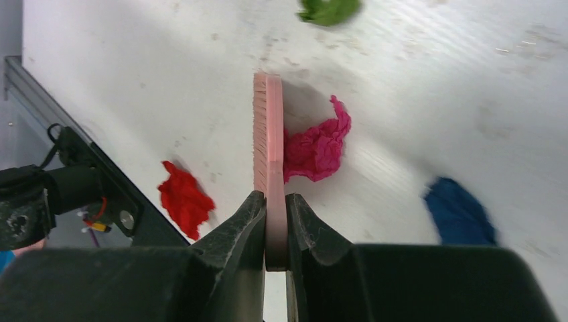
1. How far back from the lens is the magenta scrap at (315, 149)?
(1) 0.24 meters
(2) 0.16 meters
1
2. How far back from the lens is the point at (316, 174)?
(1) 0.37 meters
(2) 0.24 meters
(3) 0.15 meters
2
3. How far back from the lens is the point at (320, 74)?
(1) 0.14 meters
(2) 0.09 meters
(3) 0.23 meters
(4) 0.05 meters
3
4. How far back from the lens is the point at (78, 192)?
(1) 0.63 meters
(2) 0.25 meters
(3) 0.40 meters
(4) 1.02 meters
3
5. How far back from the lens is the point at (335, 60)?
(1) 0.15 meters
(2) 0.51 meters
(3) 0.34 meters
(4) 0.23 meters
4
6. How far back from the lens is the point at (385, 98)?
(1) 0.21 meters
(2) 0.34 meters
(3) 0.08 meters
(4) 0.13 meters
1
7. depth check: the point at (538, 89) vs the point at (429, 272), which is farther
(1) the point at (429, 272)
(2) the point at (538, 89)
2
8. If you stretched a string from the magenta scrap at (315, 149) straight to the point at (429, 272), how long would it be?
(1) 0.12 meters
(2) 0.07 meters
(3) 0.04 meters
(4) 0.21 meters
4
